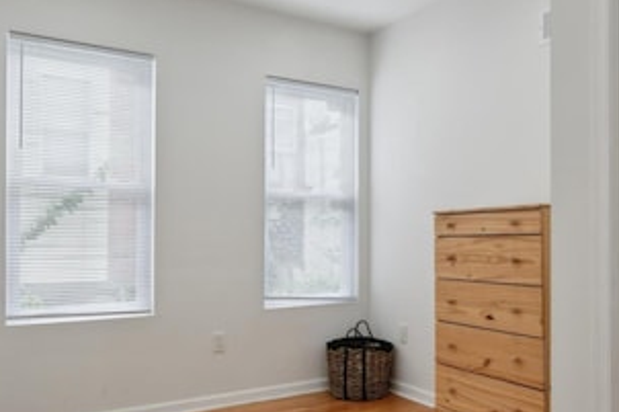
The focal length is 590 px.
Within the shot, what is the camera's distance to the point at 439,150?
3741 mm

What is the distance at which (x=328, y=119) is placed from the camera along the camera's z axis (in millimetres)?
4357

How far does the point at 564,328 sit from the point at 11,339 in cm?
286

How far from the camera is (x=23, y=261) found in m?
3.38

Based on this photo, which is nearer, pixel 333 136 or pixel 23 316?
pixel 23 316

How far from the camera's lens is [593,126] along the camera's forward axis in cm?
164

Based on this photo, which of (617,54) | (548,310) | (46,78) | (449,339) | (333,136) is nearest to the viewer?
(617,54)

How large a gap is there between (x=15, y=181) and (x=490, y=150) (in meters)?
2.65

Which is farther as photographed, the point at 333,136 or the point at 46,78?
the point at 333,136

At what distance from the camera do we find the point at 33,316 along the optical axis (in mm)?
3374

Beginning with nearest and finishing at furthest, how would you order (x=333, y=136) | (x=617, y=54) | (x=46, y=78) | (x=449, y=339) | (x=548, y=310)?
(x=617, y=54) → (x=548, y=310) → (x=449, y=339) → (x=46, y=78) → (x=333, y=136)

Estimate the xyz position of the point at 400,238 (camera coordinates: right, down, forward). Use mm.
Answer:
(658, 238, 4062)

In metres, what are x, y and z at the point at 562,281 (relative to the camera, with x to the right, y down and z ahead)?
(0.79, 0.24, 1.72)

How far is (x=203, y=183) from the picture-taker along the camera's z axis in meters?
3.84

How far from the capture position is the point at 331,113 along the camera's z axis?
14.3ft

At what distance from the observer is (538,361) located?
7.90 ft

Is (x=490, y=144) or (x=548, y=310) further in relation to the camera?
(x=490, y=144)

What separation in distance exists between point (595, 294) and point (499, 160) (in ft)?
5.88

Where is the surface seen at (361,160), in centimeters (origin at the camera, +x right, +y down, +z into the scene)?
(41, -33, 441)

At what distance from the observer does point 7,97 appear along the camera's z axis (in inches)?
134

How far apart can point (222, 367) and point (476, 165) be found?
6.76 ft

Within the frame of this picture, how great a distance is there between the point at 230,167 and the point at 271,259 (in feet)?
2.25

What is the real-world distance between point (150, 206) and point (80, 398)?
46.1 inches
